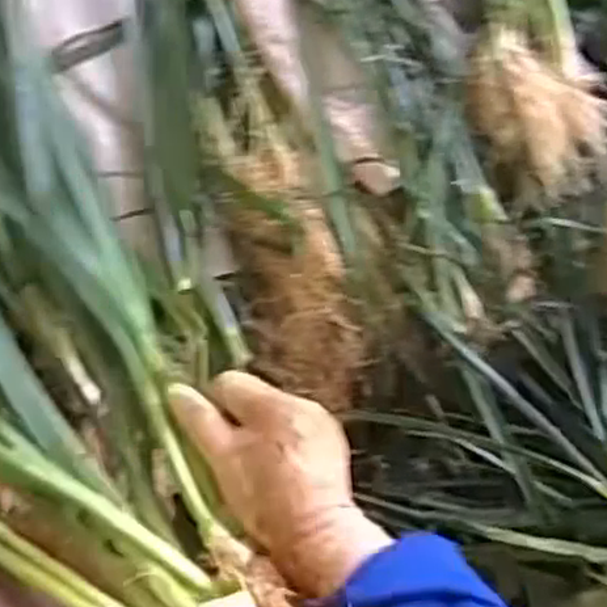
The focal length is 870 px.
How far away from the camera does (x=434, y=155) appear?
674 millimetres

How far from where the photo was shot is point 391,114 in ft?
2.257

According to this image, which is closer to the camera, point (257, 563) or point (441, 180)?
point (257, 563)

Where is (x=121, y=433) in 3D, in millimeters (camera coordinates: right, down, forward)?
(-113, 80, 546)

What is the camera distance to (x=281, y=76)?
0.685 meters

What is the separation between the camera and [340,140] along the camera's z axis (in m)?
0.679

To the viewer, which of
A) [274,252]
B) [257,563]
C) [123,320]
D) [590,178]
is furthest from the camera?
[590,178]

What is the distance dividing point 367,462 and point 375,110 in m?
0.282

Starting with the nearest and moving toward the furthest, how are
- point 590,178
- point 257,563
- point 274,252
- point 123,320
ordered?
point 257,563 < point 123,320 < point 274,252 < point 590,178

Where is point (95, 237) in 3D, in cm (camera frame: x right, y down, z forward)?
(-14.4, -4.6, 59.6)

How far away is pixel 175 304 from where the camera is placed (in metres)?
0.635

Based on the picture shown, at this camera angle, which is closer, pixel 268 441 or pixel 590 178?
pixel 268 441

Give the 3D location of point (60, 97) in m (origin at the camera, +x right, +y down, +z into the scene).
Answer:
(-0.198, -0.168, 0.697)

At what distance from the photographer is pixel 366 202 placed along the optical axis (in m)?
0.668

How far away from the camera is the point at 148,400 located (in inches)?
21.10

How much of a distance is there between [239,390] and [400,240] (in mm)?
206

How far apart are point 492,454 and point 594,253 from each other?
0.611 ft

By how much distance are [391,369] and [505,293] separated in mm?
107

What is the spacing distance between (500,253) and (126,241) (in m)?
0.287

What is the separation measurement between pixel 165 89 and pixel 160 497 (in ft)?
1.125

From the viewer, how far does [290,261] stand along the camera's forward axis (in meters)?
0.637

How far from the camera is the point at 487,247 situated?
67.2 cm

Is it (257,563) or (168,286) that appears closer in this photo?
(257,563)
